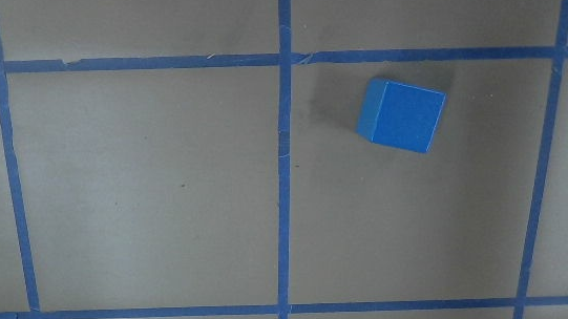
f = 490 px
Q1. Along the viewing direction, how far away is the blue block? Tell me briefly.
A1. The camera is 38.2 cm from the blue block.

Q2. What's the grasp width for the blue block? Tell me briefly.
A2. Best guess: 6.2 cm.

